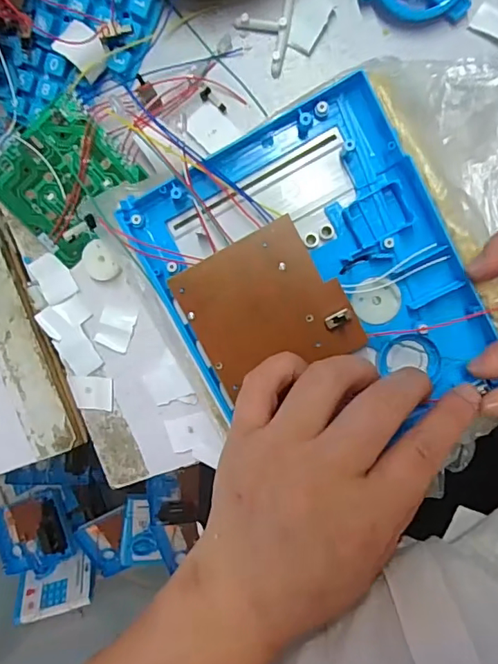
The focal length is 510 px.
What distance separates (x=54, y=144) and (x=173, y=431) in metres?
0.176

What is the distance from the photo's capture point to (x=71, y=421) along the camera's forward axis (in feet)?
0.977

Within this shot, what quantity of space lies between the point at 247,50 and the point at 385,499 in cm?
23.9

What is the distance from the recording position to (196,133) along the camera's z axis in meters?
0.281

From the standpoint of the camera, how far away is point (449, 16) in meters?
0.258

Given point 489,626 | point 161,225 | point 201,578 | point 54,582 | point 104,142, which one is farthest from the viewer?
point 54,582

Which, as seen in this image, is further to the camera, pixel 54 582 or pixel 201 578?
pixel 54 582

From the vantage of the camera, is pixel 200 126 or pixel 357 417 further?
pixel 200 126

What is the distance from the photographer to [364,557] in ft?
0.636

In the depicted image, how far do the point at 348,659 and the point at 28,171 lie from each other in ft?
0.947

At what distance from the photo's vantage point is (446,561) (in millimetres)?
231

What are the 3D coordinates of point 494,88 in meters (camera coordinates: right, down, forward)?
(0.120, -0.119, 0.247)

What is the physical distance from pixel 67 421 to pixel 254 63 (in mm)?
228

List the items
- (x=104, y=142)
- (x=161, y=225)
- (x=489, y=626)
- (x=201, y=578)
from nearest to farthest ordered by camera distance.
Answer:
(x=489, y=626) → (x=201, y=578) → (x=161, y=225) → (x=104, y=142)

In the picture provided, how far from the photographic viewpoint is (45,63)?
11.03 inches

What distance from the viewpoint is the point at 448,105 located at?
0.837ft

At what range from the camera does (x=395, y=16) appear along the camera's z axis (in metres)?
0.264

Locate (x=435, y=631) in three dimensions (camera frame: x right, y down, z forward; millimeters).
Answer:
(76, 121, 205)

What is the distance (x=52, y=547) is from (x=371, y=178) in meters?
0.963

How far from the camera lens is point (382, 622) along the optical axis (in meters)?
0.217

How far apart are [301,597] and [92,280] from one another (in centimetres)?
20.1

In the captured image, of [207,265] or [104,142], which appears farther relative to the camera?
[104,142]

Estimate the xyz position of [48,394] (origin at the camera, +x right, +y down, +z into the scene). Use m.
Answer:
(-0.117, 0.036, 0.294)
